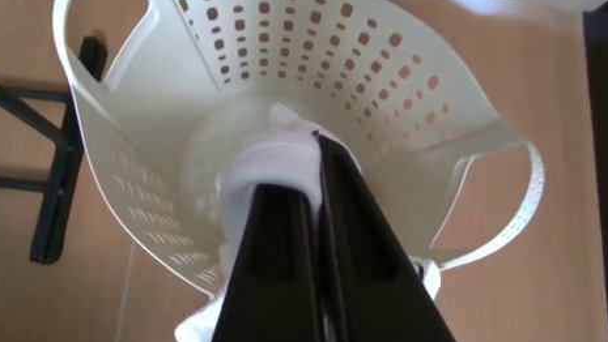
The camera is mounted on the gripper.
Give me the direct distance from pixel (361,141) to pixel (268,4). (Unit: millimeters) 262mm
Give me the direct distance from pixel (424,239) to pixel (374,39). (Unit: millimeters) 259mm
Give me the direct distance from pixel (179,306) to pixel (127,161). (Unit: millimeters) 298mm
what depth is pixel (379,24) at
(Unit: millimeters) 518mm
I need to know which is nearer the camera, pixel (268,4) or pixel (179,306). Pixel (268,4)
